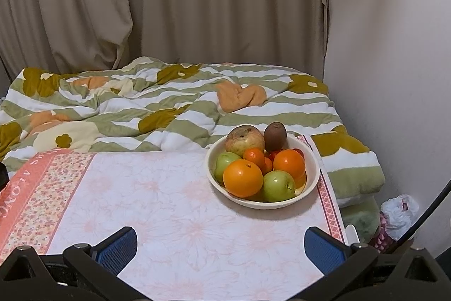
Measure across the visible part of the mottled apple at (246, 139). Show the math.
Physical size ~ 7.1 cm
Edges: (224, 144), (263, 136)
Apparent size = sqrt((263 - 224)**2 + (144 - 136)**2) = 40 px
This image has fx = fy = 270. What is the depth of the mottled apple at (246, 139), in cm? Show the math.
Distance from the camera = focal length * physical size / apparent size = 270 * 7.1 / 40 = 47.9 cm
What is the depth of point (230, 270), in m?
0.34
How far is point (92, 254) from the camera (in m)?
0.09
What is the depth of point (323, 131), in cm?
87.4
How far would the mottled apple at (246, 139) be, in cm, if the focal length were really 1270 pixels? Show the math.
Distance from the camera = focal length * physical size / apparent size = 1270 * 7.1 / 40 = 225.4 cm
